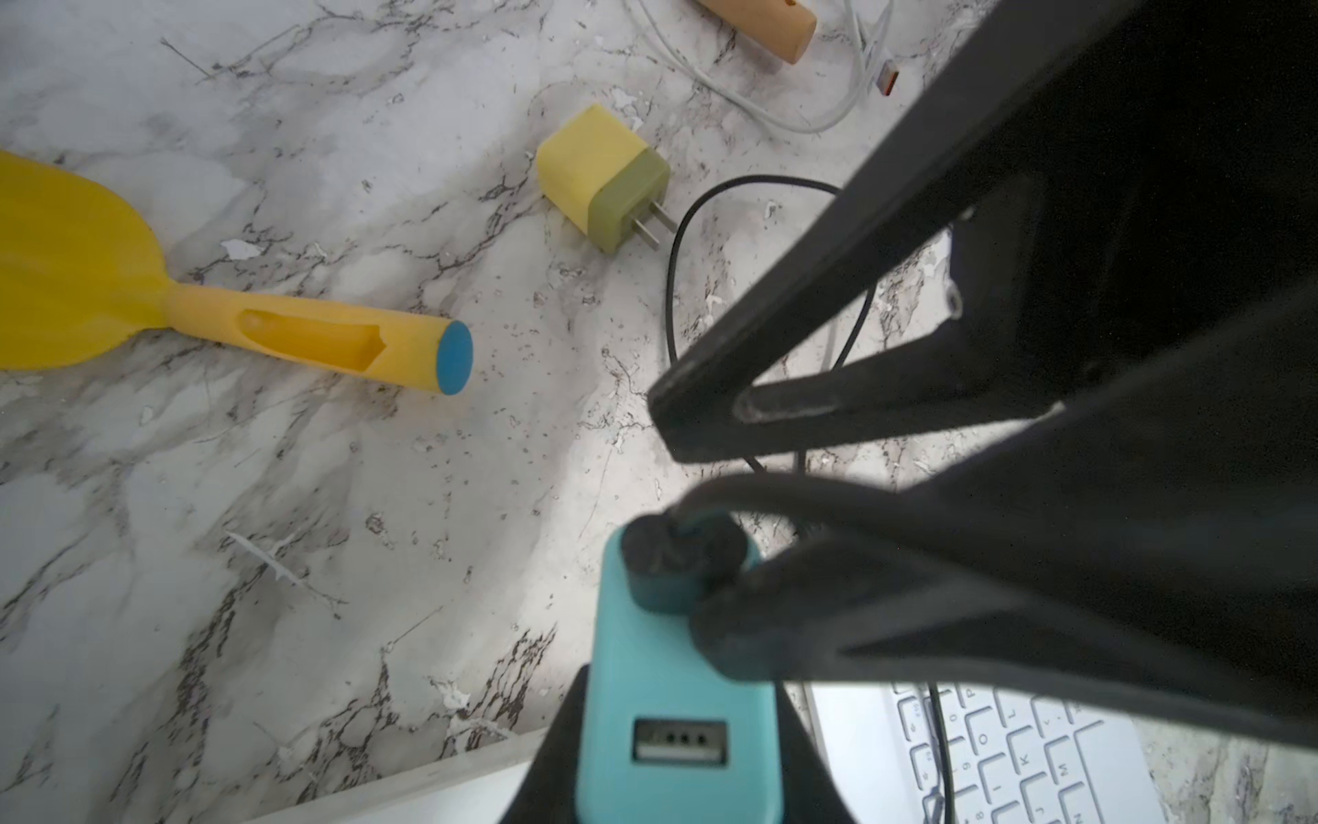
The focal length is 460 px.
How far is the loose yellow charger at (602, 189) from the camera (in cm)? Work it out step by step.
Actual span ~ 4.5 cm
Edge pixels: (571, 222), (647, 144)
Span in pixels = sqrt((647 - 571)**2 + (222 - 144)**2) = 109 px
Depth = focal length * actual span / span in pixels = 460 * 4.5 / 109 = 19.0 cm
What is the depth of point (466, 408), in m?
0.188
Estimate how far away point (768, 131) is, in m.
0.255
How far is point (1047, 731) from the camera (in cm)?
20.2
